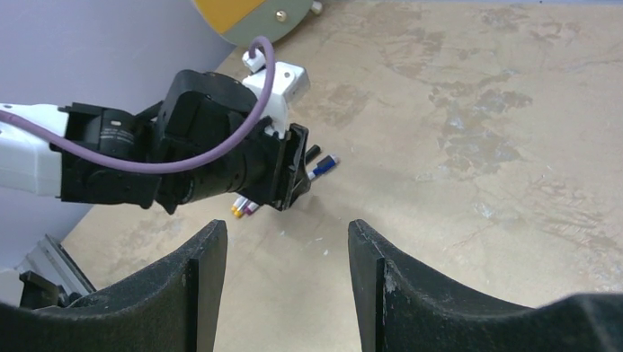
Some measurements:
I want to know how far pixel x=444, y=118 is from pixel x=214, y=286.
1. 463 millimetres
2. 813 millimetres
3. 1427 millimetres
1. 463 millimetres

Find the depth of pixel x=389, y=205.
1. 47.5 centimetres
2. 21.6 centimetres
1. 47.5 centimetres

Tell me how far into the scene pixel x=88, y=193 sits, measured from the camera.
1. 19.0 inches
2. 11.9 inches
2. 11.9 inches

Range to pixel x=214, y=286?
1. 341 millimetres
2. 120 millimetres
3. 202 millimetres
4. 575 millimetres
2. 120 millimetres

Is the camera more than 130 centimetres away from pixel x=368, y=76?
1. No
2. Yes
1. No

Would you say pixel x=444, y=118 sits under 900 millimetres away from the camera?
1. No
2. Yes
2. Yes

